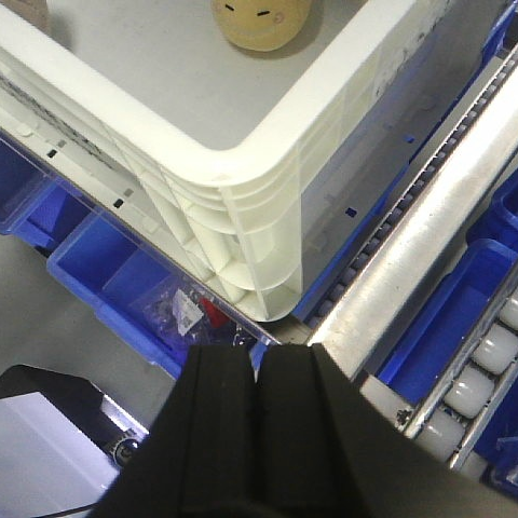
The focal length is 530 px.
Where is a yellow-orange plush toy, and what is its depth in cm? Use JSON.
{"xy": [262, 26], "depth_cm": 39.1}
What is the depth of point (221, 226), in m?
0.21
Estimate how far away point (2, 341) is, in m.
1.05
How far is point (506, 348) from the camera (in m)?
0.36
